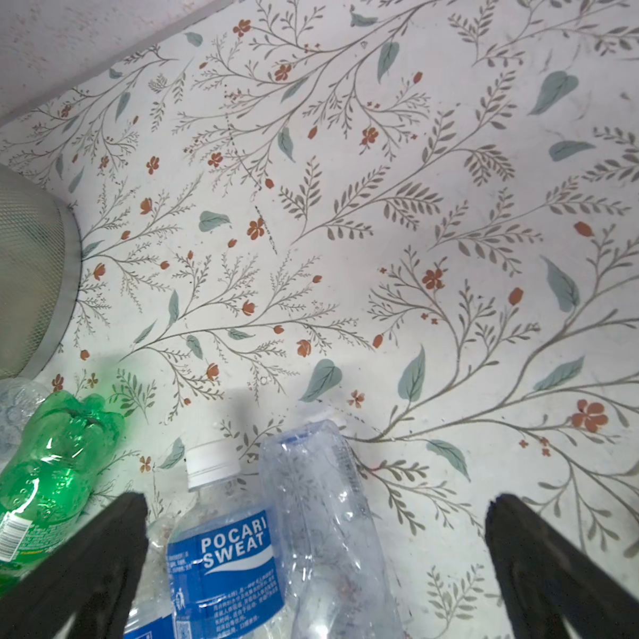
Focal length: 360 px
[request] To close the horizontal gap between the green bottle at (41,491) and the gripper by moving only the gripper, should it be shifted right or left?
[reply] left
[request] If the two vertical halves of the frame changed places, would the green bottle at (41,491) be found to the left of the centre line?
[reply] no
